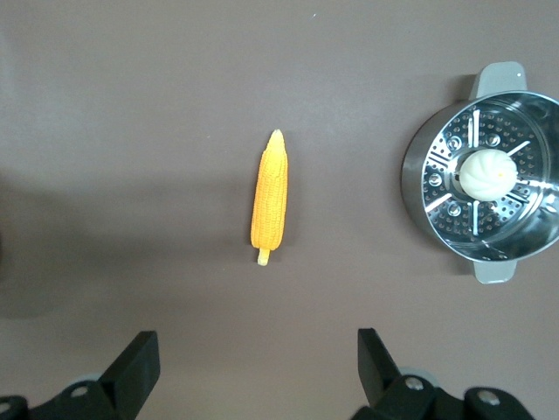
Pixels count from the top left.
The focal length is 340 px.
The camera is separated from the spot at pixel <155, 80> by 19.4 in.
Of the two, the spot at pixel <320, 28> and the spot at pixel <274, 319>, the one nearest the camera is the spot at pixel <320, 28>.
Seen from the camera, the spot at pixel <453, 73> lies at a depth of 19.5 in.
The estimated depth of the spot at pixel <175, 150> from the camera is 20.2 in.
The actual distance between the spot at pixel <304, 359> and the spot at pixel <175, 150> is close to 16.0 in.
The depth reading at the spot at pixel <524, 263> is 21.8 in.
